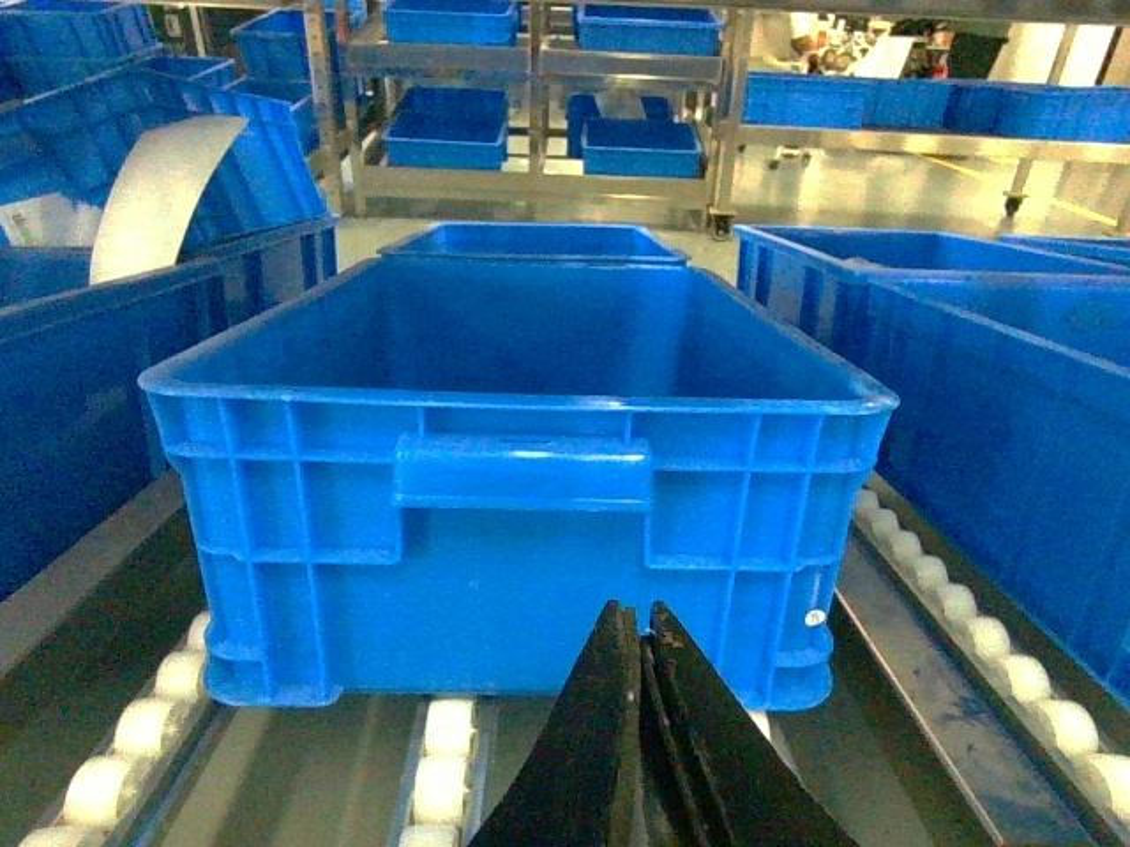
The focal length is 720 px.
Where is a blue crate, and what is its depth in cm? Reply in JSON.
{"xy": [442, 450], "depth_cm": 27.8}
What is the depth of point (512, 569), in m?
0.32
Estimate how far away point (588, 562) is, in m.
0.32
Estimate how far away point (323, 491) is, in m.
0.30
